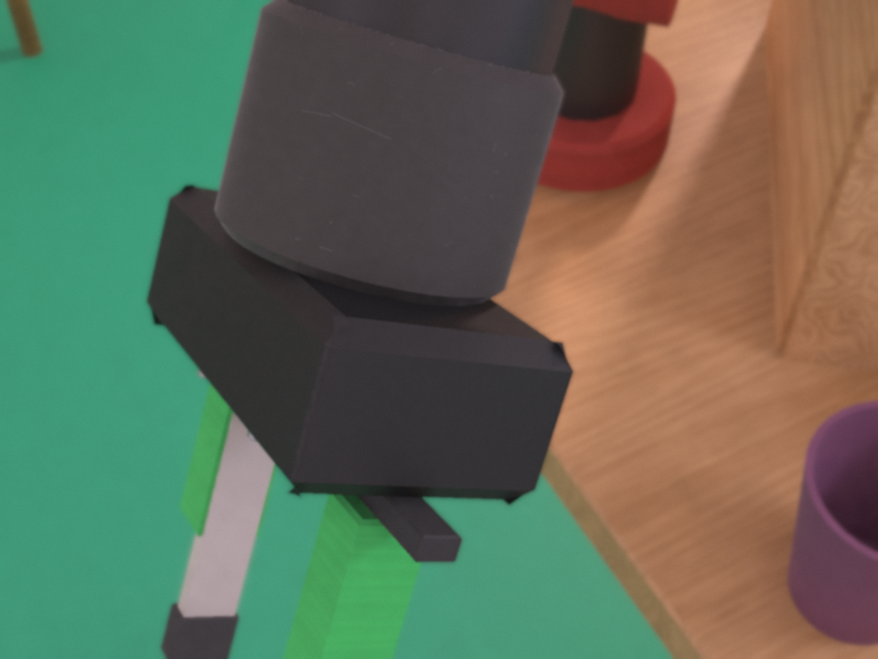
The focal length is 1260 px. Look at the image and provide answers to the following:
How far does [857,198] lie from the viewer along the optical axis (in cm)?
52.8

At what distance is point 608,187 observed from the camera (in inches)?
26.87

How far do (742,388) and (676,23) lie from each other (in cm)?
28.4

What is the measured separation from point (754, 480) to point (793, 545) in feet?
0.192

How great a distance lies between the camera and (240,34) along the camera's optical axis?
1755 mm

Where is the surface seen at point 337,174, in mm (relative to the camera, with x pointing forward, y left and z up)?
(247, 20, 30)

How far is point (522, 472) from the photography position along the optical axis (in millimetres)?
263

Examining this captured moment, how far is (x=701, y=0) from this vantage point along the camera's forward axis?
799mm

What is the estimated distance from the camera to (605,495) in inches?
22.25

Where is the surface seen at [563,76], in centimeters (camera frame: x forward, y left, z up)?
(65.4, -6.5, 13.1)

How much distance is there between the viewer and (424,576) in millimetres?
1221

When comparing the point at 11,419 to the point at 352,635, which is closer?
the point at 352,635

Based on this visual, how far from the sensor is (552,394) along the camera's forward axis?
25.9cm

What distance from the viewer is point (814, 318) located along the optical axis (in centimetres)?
58.8

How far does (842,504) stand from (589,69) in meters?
0.254

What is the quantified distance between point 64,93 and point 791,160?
1.259 metres

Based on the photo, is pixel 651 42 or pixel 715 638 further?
pixel 651 42

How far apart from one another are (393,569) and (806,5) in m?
0.481

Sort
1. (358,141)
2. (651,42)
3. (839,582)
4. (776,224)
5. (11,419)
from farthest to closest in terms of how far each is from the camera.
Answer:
1. (11,419)
2. (651,42)
3. (776,224)
4. (839,582)
5. (358,141)

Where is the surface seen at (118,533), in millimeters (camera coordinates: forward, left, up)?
(1250, 318, -202)

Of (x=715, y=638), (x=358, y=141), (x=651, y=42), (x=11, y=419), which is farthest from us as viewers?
(x=11, y=419)

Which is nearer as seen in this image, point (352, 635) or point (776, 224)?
point (352, 635)

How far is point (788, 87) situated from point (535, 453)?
1.527 feet
